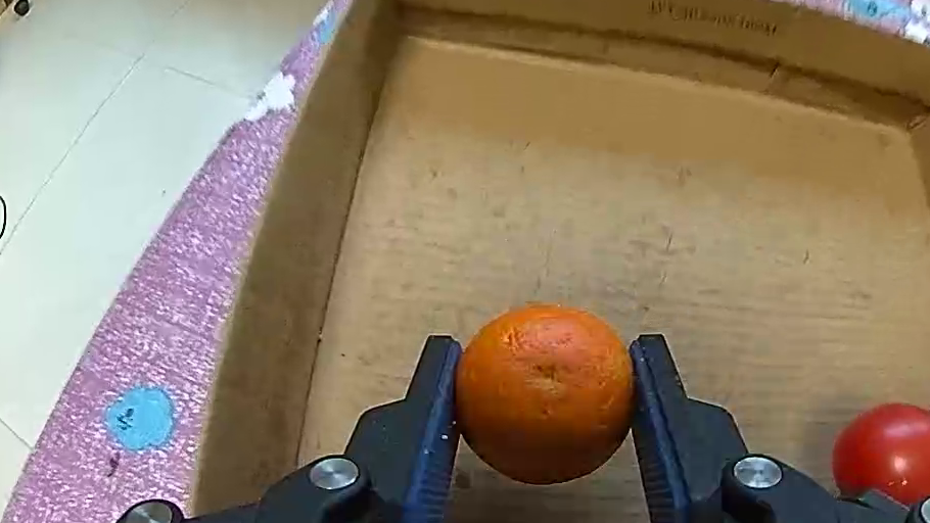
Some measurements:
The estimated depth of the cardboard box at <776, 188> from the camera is 187 millimetres.
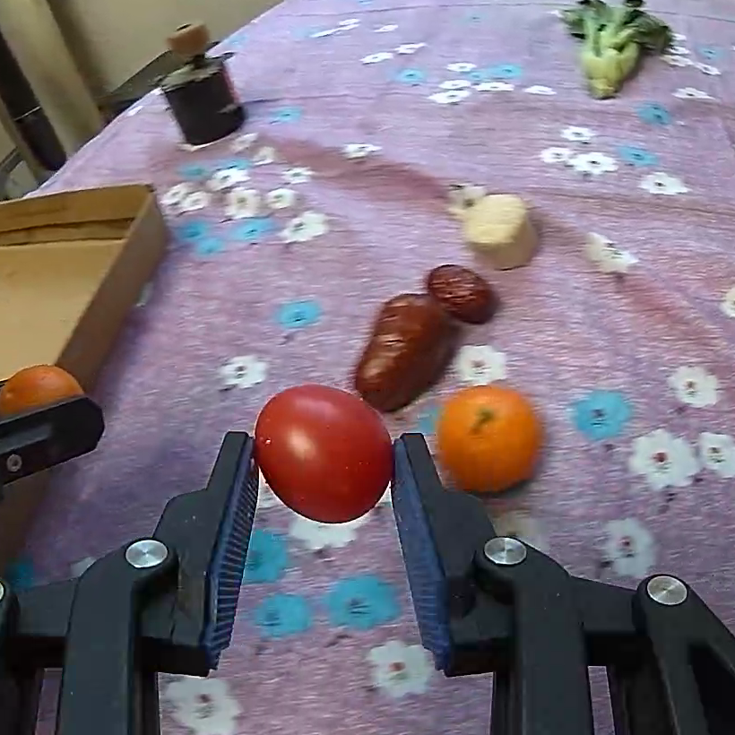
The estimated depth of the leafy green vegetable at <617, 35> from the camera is 343 millimetres.
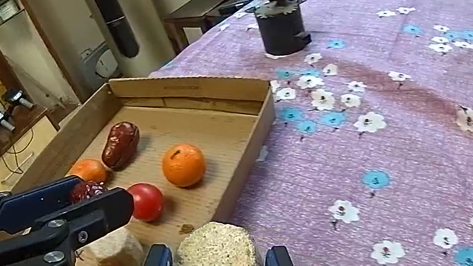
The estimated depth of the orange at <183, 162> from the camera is 275 millimetres.
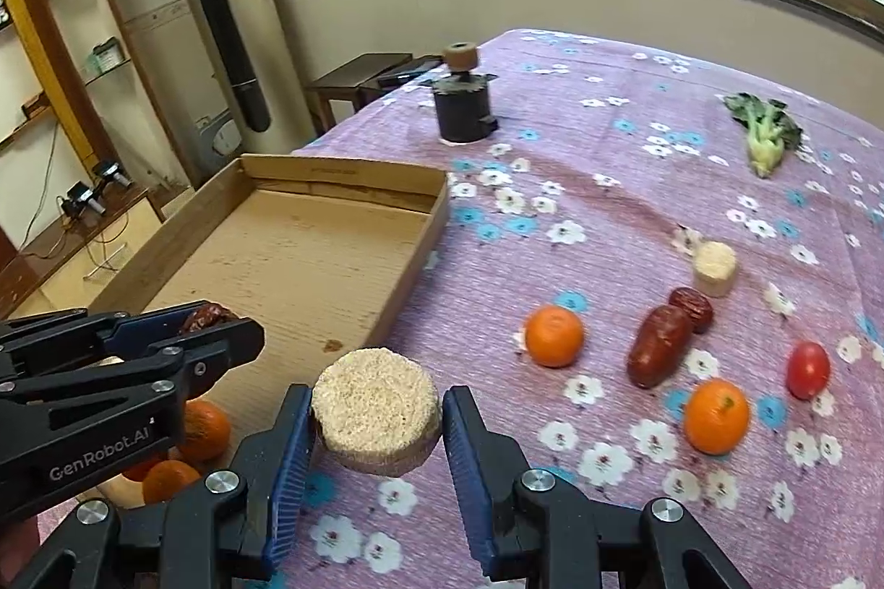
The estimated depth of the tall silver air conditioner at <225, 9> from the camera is 1516 millimetres.
